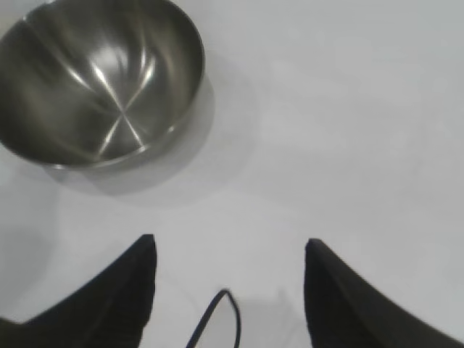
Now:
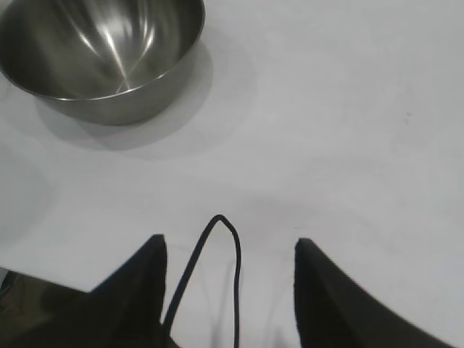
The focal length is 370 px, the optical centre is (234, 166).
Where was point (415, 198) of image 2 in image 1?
[414, 262]
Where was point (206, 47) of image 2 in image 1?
[207, 78]
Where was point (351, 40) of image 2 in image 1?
[361, 71]
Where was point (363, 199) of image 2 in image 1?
[361, 262]
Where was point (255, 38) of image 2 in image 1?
[259, 67]
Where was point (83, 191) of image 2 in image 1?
[85, 244]
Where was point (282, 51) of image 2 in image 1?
[287, 84]
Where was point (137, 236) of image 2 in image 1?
hidden
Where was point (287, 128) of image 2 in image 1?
[288, 177]
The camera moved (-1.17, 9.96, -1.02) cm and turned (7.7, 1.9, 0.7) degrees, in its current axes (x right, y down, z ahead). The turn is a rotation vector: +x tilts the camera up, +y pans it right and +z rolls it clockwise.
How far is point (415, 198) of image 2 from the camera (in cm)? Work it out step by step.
In image 1: (414, 262)
Lens distortion: small
Corrected for the turn = (414, 262) rotated by (-7.7, -1.9, -0.7) degrees = (408, 313)
Parallax in y = 313 - 198 = 115 px
Pixels from centre = 313 - 166 = 147 px
Depth = (focal length * move down - pixels from centre * move ahead) / parallax = (370 * 9.96 - 147 * (-1.02)) / 115 = (3685.2 - (-149.94)) / 115 = 3835.14 / 115 = 33.3 cm
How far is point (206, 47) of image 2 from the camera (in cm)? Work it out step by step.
In image 1: (207, 78)
Lens distortion: small
Corrected for the turn = (207, 78) rotated by (-7.7, -1.9, -0.7) degrees = (195, 129)
Parallax in y = 129 - 47 = 82 px
Pixels from centre = 129 - 166 = -37 px
Depth = (focal length * move down - pixels from centre * move ahead) / parallax = (370 * 9.96 - (-37) * (-1.02)) / 82 = (3685.2 - 37.74) / 82 = 3647.46 / 82 = 44.5 cm
